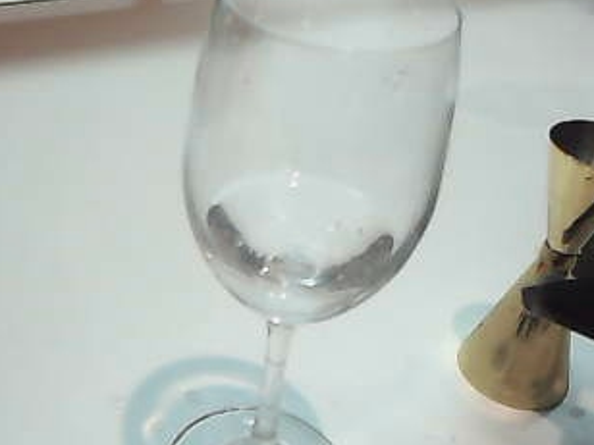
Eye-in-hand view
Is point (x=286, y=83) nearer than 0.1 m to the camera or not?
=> nope
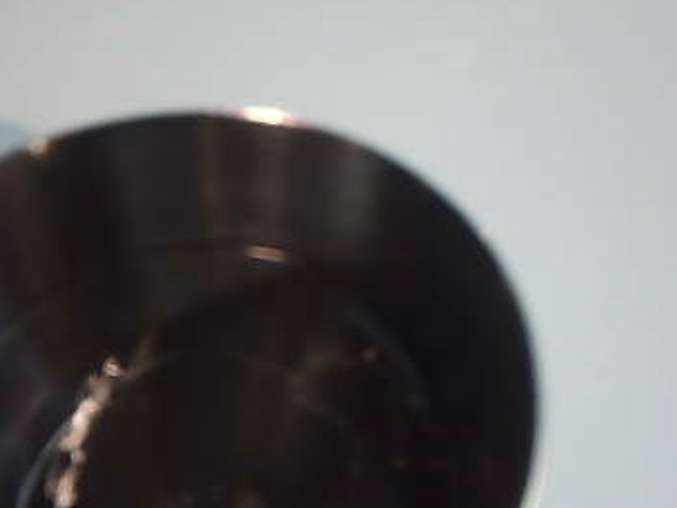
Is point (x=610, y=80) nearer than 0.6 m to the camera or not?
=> yep
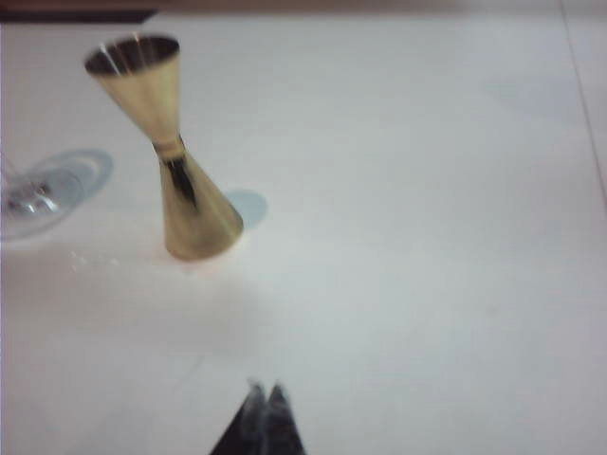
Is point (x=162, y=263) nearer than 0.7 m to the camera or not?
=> yep
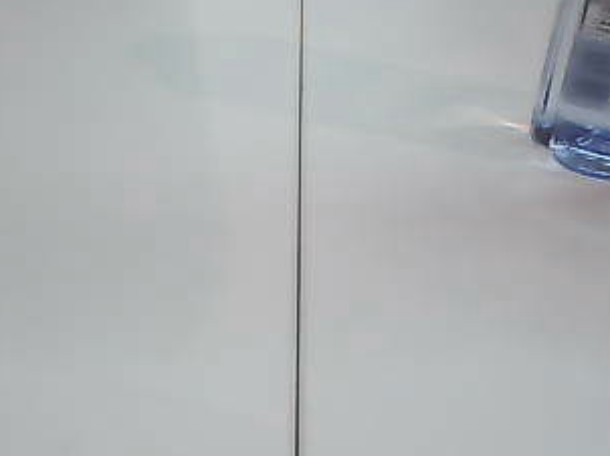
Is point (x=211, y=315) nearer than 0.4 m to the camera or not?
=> yep
